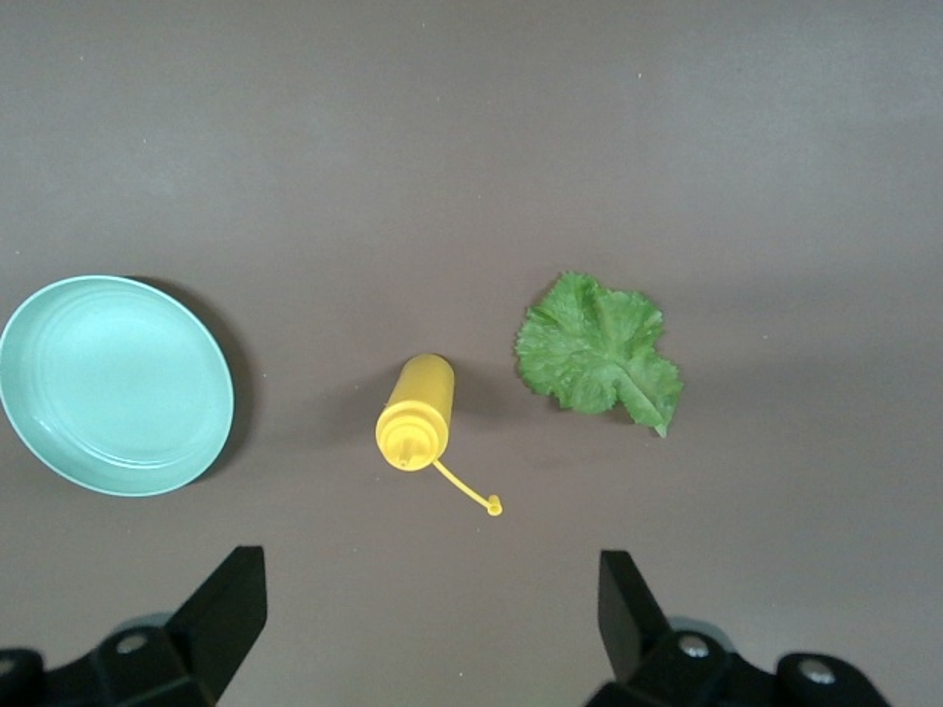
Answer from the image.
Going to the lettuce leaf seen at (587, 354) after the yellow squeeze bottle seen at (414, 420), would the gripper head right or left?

Right

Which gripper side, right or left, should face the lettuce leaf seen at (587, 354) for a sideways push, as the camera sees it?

Right

